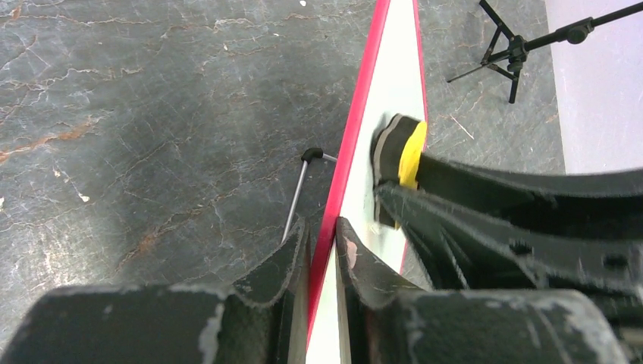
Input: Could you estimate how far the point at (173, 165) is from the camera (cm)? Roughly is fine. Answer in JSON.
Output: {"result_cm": 28}
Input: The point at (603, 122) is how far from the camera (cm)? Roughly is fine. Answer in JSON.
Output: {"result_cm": 69}
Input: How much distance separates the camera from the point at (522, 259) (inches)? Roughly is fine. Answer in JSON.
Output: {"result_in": 6}
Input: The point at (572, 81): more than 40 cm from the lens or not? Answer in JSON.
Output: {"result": true}
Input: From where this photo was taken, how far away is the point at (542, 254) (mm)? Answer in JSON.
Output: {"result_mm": 144}
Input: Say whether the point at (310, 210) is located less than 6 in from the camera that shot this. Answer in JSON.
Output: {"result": false}
